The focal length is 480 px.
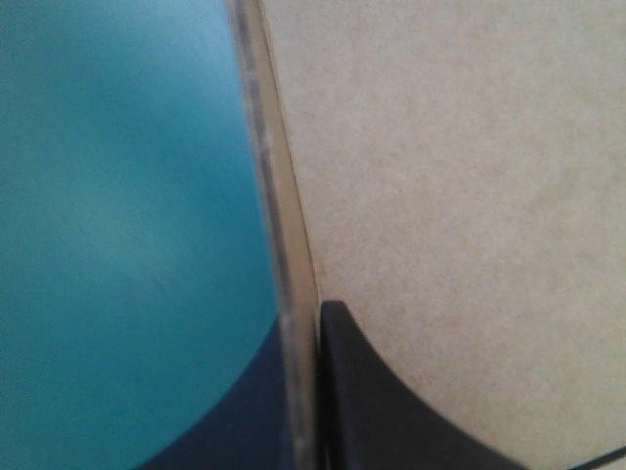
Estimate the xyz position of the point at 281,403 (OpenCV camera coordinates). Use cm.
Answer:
(-0.4, 3.0, 7.5)

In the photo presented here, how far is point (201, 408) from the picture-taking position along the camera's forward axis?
255mm

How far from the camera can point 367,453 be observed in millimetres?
60

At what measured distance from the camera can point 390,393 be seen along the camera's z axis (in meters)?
0.08

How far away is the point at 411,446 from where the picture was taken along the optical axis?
0.203ft

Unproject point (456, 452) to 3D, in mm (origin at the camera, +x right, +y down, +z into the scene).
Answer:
(18, 30, 60)

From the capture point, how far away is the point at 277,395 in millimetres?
77

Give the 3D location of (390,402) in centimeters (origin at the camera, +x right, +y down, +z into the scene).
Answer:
(1.2, 2.9, 7.4)

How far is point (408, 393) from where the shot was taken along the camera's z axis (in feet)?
0.26

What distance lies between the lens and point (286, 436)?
0.07 metres

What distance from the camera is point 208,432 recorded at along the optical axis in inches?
2.65

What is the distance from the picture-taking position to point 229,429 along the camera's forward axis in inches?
2.67
